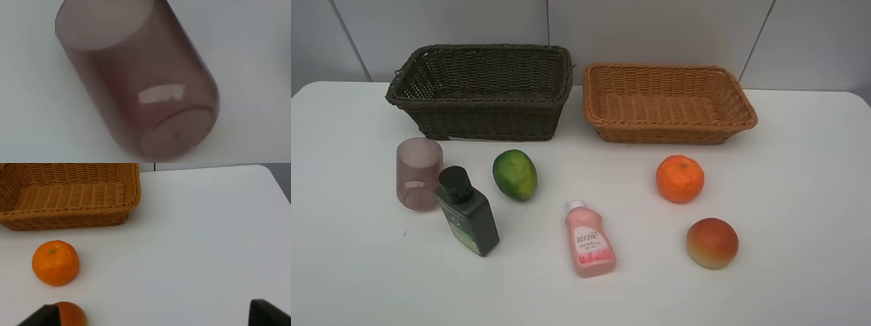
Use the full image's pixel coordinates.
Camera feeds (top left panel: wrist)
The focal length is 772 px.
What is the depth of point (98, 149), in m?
0.450
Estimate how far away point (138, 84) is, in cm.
40.4
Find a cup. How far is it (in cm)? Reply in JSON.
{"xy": [138, 64], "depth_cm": 40.9}
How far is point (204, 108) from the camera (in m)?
0.405
